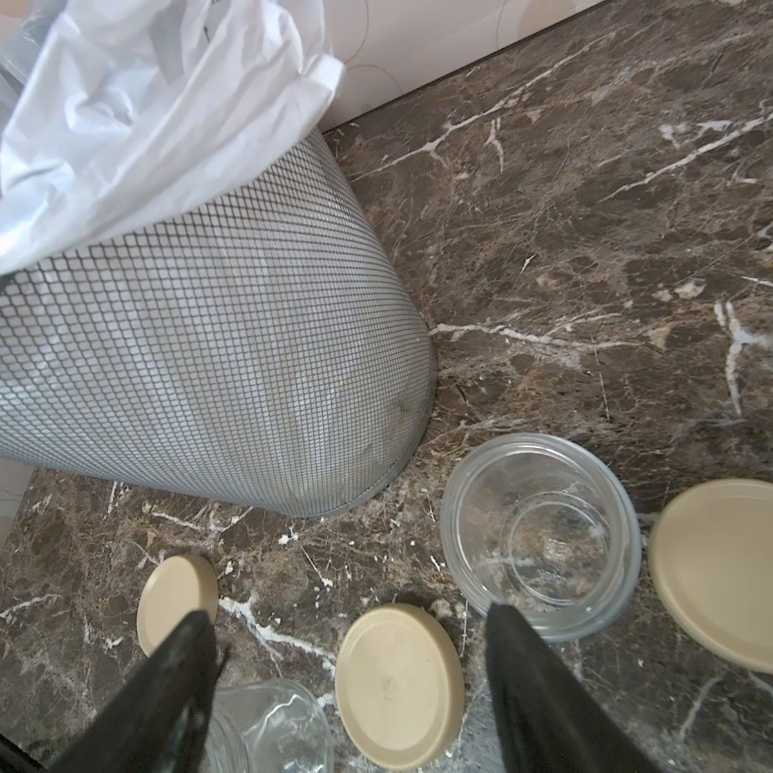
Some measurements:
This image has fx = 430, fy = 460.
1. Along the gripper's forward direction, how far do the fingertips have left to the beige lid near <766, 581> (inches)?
3.2 inches.
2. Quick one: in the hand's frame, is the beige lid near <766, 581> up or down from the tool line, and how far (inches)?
Down: 3.2 inches.
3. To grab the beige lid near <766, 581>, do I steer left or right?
Right.
